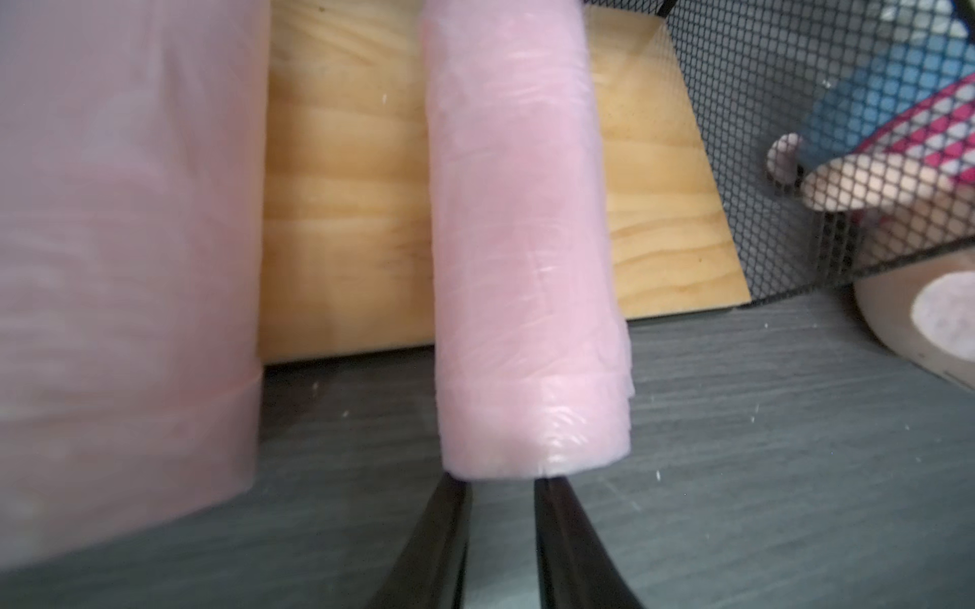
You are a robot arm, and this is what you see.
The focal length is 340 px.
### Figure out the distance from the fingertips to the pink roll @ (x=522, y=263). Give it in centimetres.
~5.9 cm

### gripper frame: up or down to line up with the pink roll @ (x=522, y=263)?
up

